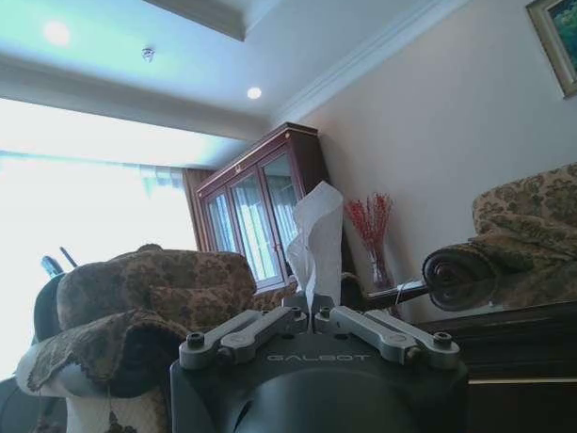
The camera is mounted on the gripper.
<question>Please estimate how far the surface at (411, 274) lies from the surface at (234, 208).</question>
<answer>approx. 6.2 ft</answer>
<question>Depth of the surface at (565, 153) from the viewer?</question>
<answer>approx. 7.2 ft</answer>
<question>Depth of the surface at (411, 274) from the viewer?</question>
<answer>approx. 9.5 ft</answer>
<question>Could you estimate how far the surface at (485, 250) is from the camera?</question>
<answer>approx. 5.7 ft</answer>
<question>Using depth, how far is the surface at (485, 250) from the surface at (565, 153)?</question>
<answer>approx. 3.4 ft</answer>
